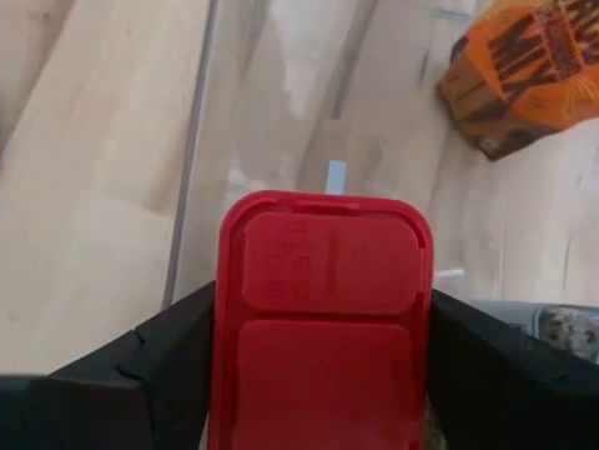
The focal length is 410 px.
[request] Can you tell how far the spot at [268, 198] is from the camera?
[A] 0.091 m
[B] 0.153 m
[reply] [A]
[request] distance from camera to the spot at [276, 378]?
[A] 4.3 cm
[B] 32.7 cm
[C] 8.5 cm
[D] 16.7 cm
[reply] [C]
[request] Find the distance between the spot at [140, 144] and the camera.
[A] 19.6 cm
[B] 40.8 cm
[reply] [A]
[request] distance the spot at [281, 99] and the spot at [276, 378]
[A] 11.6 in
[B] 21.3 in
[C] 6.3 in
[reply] [C]
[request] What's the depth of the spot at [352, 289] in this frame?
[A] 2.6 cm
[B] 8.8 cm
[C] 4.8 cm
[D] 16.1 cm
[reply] [B]
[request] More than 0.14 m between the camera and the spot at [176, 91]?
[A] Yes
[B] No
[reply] [A]
